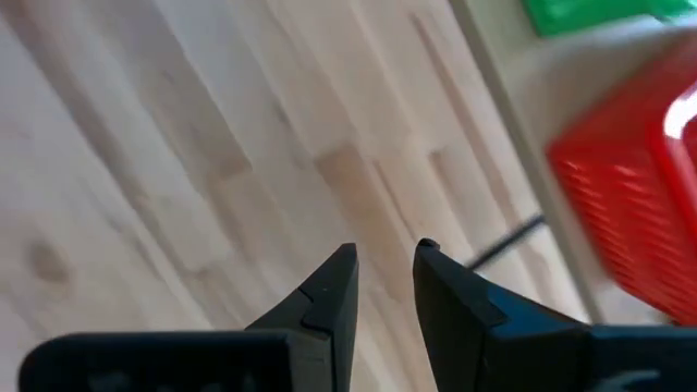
Measured from the camera, the red basket near [632, 207] is 138mm away.
Measured from the camera, the wooden tabletop near [164, 163] is 259mm away.
Measured from the camera, the shelf near [513, 81] is 164mm away.
Measured from the camera, the spot at [51, 195] is 240mm away.
Measured from the camera, the spot at [173, 264] is 264mm away.
Measured from the camera, the spot at [132, 185] is 253mm away.
